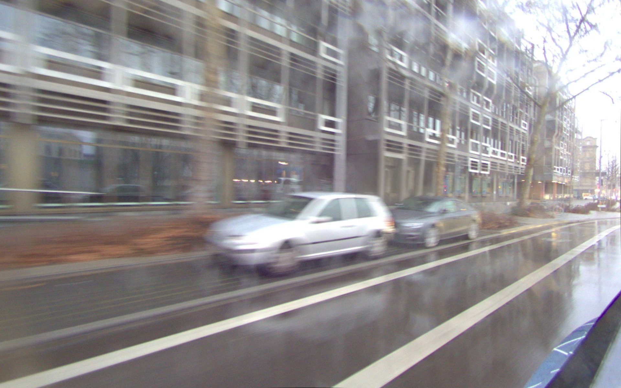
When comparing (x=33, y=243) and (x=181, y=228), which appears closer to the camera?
(x=33, y=243)

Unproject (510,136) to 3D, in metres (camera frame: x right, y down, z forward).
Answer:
(21.06, -5.28, 33.08)

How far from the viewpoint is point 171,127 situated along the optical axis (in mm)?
13694

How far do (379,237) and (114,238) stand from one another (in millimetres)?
5761

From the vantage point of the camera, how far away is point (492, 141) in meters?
33.2

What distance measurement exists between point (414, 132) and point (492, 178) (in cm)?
1612

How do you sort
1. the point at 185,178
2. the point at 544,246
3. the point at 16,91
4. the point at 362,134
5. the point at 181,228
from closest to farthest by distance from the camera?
the point at 181,228
the point at 544,246
the point at 16,91
the point at 362,134
the point at 185,178

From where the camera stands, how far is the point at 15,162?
34.6 ft

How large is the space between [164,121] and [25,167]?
4.63m

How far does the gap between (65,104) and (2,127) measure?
6.55 ft

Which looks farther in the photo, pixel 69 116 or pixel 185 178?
pixel 185 178

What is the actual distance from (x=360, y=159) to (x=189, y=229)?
13240mm

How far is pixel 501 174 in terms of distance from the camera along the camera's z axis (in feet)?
121

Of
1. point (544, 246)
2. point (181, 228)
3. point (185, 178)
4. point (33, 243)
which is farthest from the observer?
point (185, 178)

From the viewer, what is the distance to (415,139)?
20424 millimetres

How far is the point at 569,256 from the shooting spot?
25.5 ft

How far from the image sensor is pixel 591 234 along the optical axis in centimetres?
1230

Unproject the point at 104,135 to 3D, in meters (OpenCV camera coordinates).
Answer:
(-7.96, -2.08, 12.64)

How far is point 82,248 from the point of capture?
20.4 feet

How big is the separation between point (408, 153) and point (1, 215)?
20.6m

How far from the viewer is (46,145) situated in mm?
11033

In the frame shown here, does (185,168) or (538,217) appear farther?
(185,168)

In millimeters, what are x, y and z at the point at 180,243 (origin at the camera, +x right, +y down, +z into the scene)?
(-2654, 1093, 6803)
